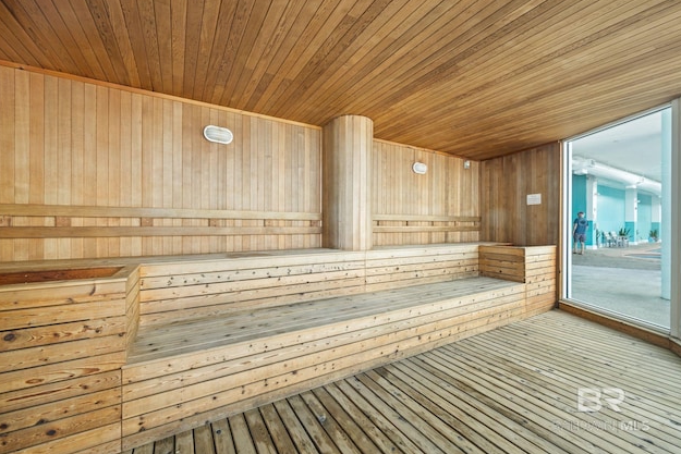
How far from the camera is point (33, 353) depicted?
1.43 m

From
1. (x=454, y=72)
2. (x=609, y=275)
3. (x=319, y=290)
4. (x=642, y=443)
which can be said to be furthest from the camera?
(x=609, y=275)

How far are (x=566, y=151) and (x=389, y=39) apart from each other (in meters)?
4.11

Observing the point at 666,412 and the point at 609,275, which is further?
the point at 609,275

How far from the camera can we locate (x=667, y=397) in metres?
2.14

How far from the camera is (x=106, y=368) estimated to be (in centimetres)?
158

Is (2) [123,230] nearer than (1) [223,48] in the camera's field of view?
No

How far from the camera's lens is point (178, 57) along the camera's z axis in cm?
232

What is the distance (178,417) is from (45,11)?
281cm

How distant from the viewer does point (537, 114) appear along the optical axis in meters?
3.49

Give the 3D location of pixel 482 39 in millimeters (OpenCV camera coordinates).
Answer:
(1053, -1396, 2070)

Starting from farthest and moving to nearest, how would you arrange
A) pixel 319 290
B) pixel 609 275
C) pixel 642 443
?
pixel 609 275 → pixel 319 290 → pixel 642 443

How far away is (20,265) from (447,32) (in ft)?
12.5

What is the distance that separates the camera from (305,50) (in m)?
2.24

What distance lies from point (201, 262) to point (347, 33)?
224 cm

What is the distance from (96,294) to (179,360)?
0.63 meters

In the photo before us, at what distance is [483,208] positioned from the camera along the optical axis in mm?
5833

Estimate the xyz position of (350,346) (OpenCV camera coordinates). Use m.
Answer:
(0.08, 1.05, 2.43)

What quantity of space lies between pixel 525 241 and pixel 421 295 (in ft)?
9.80

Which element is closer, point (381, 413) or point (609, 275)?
point (381, 413)

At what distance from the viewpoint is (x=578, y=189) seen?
10.3m

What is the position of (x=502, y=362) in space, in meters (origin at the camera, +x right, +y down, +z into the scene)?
(1.58, 1.31, 2.71)

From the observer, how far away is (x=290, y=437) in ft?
5.60
